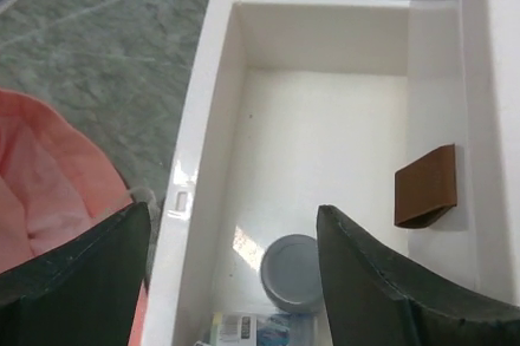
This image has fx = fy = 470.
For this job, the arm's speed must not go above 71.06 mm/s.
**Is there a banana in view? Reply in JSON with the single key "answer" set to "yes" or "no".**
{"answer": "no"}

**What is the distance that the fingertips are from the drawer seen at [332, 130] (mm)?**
It measures 161 millimeters.

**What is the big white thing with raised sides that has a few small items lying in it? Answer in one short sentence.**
It is an open drawer.

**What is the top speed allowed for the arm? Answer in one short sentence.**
The top speed allowed is 71.06 mm/s.

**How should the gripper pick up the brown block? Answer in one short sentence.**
Close the jaws gently on two opposite sides and lift it clear of the white wall beside it.

